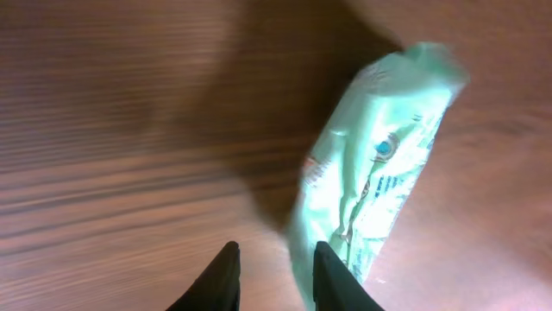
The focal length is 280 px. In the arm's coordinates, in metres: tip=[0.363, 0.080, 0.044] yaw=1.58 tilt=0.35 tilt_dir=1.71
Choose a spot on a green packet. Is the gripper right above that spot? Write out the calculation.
Green packet: at (366, 159)
Going straight down, the gripper lands at: (237, 185)
Offset right in the image ≈ 0.047 m
Offset up in the image ≈ 0.022 m
Image right, in the arm's axes = (cos(yaw), sin(yaw)) = (cos(1.58), sin(1.58)) = (-0.009, 1.000)
Image up, in the arm's axes = (-sin(yaw), cos(yaw)) = (-1.000, -0.009)
Move = offset right * image right + offset up * image up = 0.047 * (-0.009, 1.000) + 0.022 * (-1.000, -0.009) = (-0.022, 0.047) m
New position = tip + move = (0.363, 0.080) + (-0.022, 0.047) = (0.341, 0.127) m
Length of the move = sqrt((-0.022)^2 + 0.047^2) = 0.052 m
Lined up (within 0.02 m)? 0.052 >= 0.02, so no
